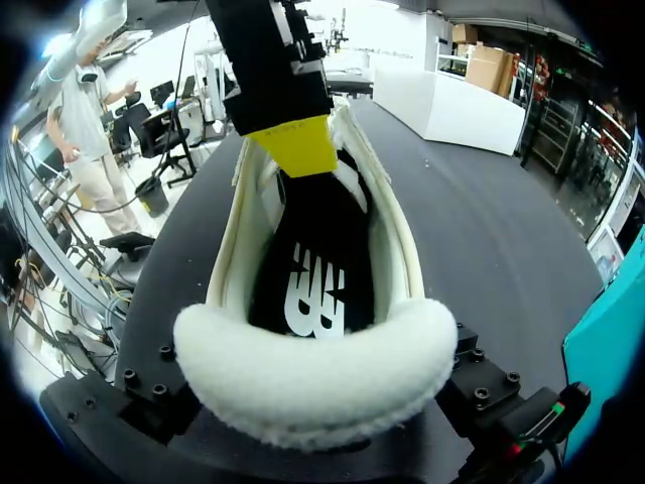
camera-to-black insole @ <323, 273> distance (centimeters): 11.3
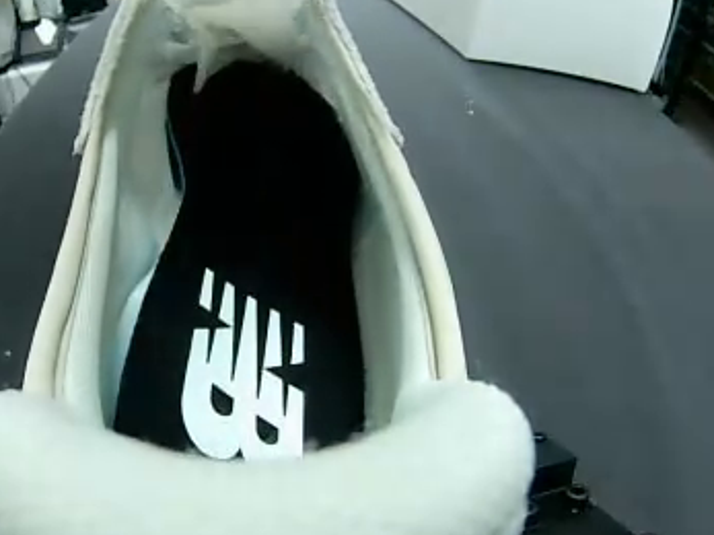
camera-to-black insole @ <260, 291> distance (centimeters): 11.8
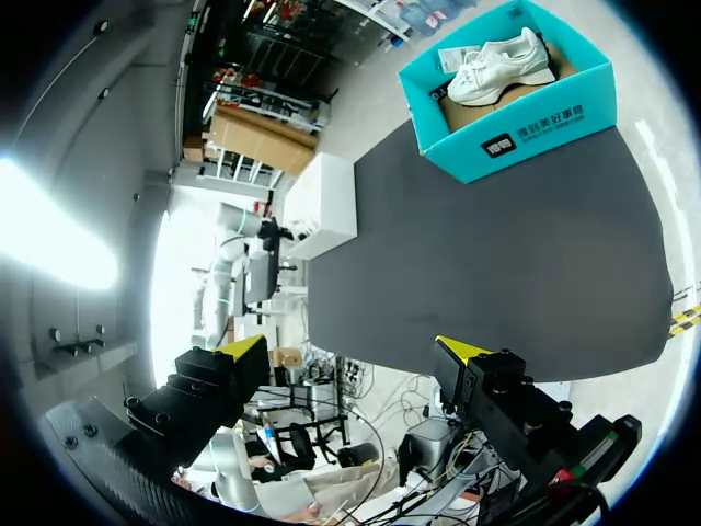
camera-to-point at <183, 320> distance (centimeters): 352.9
